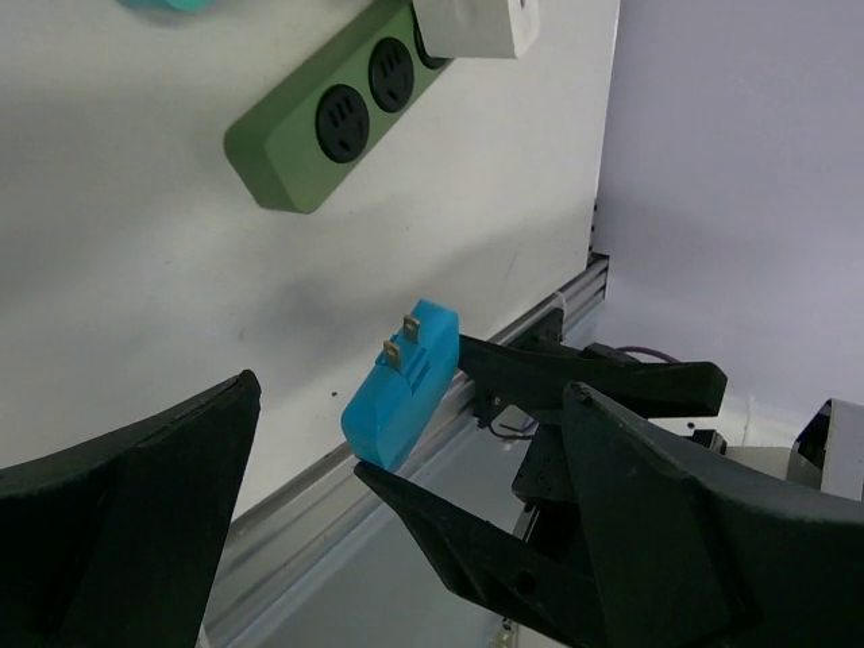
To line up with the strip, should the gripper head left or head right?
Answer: Left.
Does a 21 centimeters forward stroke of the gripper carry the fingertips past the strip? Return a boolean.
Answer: True
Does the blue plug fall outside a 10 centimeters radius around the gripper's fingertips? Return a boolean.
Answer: False
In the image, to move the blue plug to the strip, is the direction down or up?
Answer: Up.
